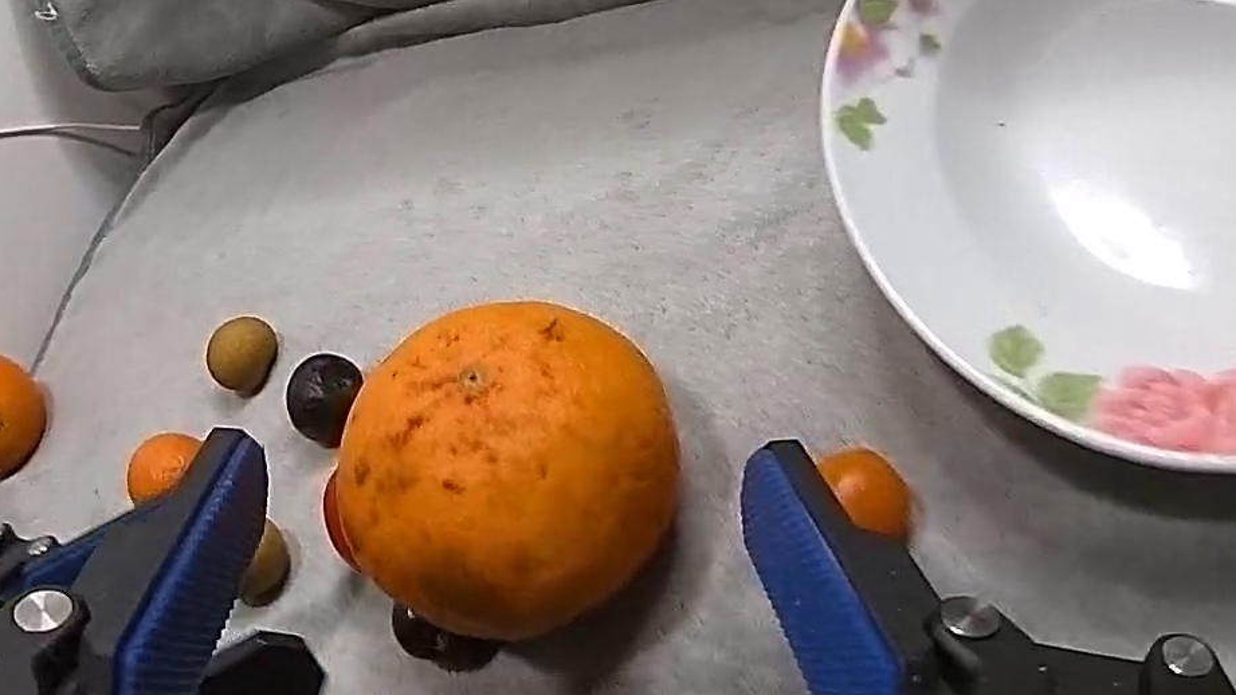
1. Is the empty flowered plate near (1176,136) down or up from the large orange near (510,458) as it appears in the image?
up
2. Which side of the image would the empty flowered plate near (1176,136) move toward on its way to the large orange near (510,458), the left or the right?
left
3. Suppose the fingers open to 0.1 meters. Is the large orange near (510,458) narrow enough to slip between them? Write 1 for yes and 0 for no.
1
